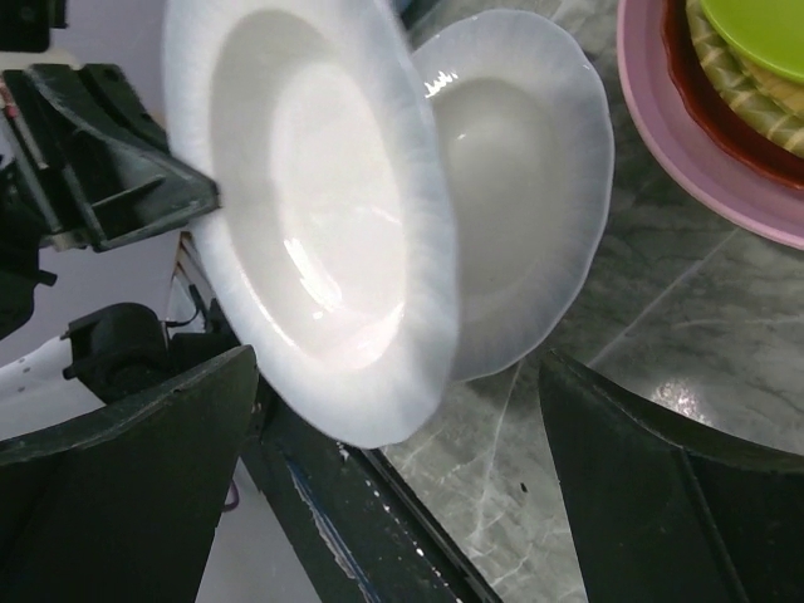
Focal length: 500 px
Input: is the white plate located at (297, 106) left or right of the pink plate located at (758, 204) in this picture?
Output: left
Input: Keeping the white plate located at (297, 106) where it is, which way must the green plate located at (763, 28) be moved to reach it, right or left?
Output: left
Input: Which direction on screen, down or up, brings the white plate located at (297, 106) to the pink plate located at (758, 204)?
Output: down
